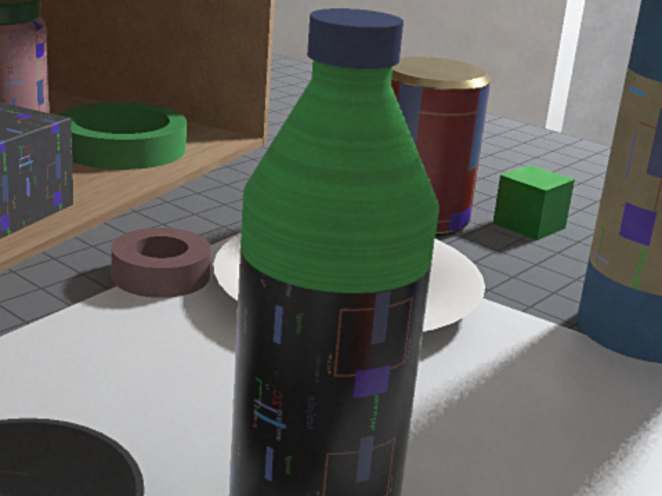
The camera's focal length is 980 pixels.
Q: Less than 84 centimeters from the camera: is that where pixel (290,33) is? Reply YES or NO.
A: NO
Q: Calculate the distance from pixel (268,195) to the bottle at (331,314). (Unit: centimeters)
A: About 4.3 centimeters
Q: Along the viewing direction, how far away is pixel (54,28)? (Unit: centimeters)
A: About 89.4 centimeters
